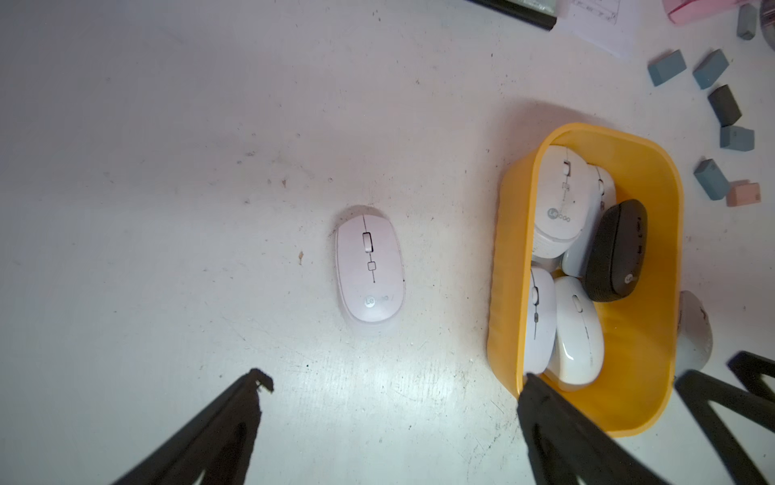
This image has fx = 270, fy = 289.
What depth would a depth sensor at the camera report for the ribbed white mouse at pixel (542,304)?
(A) 21.0 inches
(B) 10.0 inches
(C) 44.0 inches
(B) 10.0 inches
Could you estimate how far the plain glossy white mouse at pixel (369,268) is from the camera?
(A) 19.7 inches
(B) 8.9 inches
(C) 13.2 inches
(B) 8.9 inches
How far must I translate sideways so my jaws align with the ribbed white mouse at pixel (542,304)?
(A) right 5.7 inches
(B) left 5.7 inches
(A) right 5.7 inches
How far sideways must you move the gripper to be aligned with the plain glossy white mouse at pixel (369,268)?
left 0.6 inches
